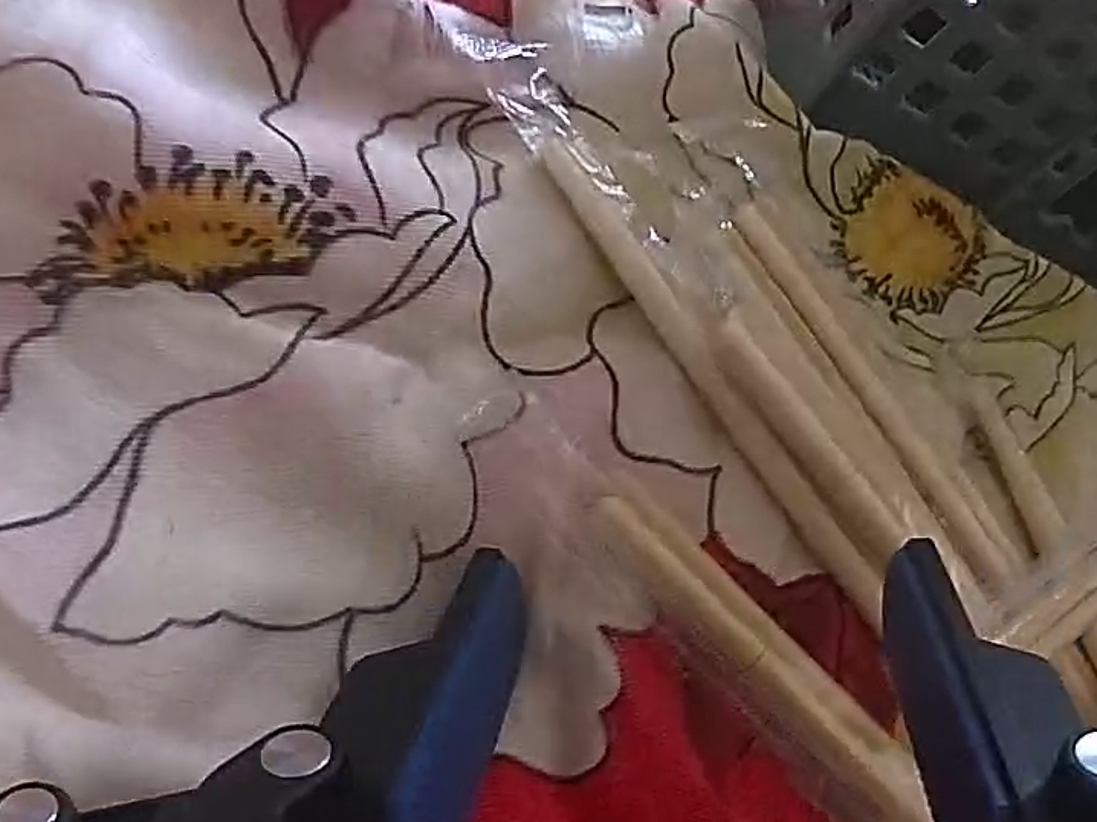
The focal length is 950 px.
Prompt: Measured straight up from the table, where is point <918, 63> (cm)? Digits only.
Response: 3.0

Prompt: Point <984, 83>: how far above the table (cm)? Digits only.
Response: 3.6

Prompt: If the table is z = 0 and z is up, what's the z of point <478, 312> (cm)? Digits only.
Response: 0.0

